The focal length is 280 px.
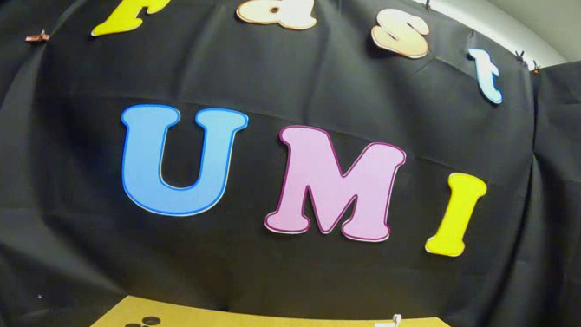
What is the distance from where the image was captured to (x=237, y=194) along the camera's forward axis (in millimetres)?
693

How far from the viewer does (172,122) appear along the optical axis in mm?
675

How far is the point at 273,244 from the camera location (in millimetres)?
701

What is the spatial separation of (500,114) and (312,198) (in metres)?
0.784

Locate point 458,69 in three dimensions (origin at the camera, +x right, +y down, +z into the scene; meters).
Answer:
(0.552, -0.410, 0.794)

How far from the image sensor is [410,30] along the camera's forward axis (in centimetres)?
80.3

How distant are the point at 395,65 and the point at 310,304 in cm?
85.5

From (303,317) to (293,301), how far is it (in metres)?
0.079

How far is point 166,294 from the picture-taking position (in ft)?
2.212

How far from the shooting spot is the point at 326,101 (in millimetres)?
730

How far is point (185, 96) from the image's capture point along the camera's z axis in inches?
27.09

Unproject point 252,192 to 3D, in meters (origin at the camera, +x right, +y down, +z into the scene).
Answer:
(-0.096, 0.080, 0.697)

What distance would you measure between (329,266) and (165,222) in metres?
0.472

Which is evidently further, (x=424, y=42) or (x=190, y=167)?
(x=424, y=42)

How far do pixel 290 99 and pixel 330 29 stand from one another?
306 mm

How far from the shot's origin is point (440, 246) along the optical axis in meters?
0.753

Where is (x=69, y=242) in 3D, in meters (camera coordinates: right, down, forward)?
(-0.664, 0.205, 0.606)

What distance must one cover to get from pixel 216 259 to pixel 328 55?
2.335ft

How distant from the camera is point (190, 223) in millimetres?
677
